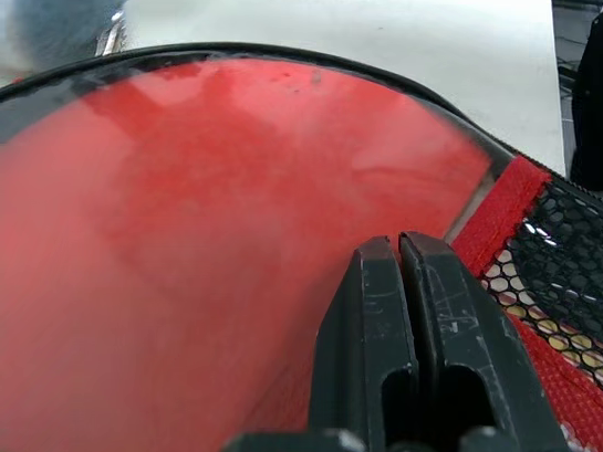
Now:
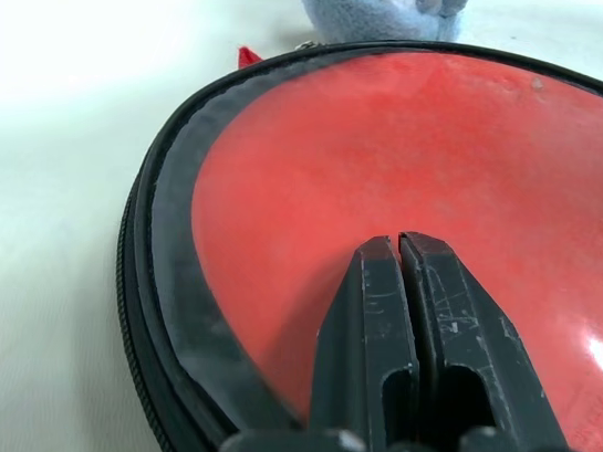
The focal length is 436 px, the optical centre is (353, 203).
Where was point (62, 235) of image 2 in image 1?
out of view
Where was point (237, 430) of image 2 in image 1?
on the gripper
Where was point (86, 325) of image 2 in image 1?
out of view
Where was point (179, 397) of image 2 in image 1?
on the gripper
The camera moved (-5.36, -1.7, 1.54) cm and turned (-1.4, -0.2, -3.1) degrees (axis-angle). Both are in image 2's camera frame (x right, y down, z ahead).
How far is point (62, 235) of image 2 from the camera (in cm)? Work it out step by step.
Same point in image 1: out of view, so can't triangulate
Estimated depth ~ 14.0 cm
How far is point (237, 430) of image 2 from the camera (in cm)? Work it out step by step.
Same point in image 1: it moves with the camera, so can't triangulate
Estimated depth ~ 7.0 cm
